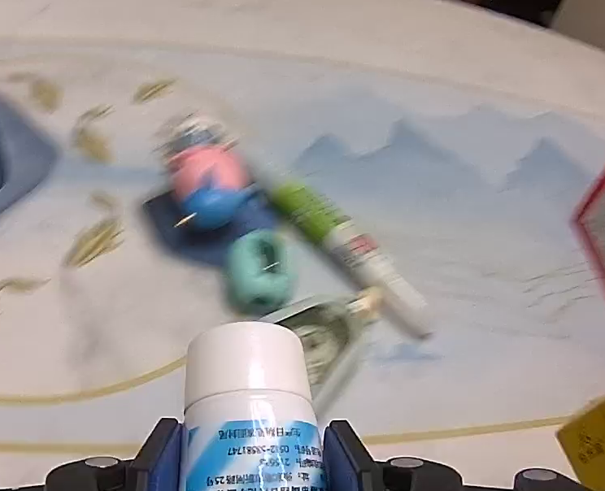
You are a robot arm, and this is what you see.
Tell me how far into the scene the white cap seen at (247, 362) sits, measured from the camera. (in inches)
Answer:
Approximately 5.5 inches
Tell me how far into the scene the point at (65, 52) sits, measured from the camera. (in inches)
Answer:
Approximately 14.9 inches
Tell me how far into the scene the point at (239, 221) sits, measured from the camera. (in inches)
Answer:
Approximately 12.2 inches
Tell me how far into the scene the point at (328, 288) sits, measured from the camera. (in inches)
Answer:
Approximately 11.7 inches
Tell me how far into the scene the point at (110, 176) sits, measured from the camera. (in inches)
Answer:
Approximately 12.2 inches
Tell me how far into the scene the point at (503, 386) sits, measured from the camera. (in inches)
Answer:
Approximately 11.2 inches
